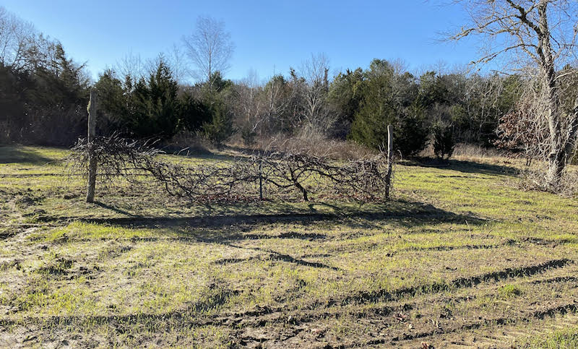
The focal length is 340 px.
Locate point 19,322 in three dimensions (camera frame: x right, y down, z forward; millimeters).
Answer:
(-2164, 1191, 2721)

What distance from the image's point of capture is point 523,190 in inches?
428

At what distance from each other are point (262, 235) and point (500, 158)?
19444 millimetres

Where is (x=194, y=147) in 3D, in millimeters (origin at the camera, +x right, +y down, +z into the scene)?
(-5199, -1474, 18656)

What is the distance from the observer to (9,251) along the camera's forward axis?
412cm

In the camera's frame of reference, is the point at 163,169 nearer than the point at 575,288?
No

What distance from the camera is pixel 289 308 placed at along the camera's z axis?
3129 mm

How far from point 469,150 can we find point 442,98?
931 cm

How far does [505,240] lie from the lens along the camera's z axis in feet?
18.0

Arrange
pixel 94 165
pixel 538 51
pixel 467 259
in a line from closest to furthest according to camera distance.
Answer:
pixel 467 259 < pixel 94 165 < pixel 538 51

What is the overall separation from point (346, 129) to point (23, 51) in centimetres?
2289

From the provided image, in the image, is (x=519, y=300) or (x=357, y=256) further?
(x=357, y=256)

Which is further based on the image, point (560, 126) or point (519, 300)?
point (560, 126)

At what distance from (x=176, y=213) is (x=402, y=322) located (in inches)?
171

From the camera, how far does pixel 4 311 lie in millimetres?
2850

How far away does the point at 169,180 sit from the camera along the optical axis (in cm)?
687

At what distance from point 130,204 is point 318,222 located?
3600mm

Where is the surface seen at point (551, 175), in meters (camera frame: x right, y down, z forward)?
(8.30, 0.05, 10.69)

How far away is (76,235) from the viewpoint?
4.76m

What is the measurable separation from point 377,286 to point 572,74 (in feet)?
35.0

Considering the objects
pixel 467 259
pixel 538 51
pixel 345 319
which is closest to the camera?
pixel 345 319

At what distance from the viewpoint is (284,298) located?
3293 mm

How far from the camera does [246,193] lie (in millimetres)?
7277
